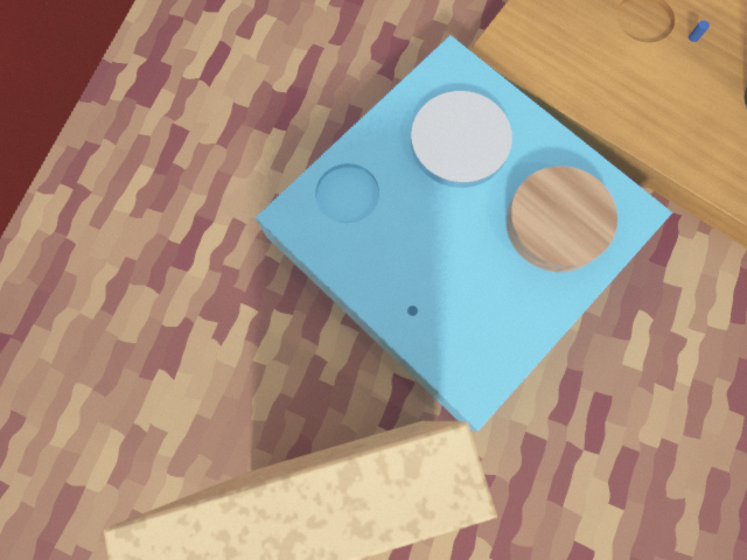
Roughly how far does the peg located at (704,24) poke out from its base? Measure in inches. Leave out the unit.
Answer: 0.4
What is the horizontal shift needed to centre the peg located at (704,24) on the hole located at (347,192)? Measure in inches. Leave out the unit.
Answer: 8.3
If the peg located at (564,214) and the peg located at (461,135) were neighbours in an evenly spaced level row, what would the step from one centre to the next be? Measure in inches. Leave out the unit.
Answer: 2.4
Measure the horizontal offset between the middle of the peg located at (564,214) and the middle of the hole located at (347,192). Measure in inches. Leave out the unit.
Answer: 4.0
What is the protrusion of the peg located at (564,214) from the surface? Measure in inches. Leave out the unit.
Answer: 0.5
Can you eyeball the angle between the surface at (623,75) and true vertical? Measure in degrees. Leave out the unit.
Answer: 90
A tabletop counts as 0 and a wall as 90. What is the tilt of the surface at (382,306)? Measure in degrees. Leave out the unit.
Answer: 0
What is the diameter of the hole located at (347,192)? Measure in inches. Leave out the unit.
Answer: 1.2
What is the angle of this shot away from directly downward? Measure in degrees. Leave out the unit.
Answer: 14
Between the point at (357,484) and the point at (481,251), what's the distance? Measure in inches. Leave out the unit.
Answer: 6.3
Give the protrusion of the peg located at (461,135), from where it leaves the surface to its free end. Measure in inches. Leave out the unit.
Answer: 0.3
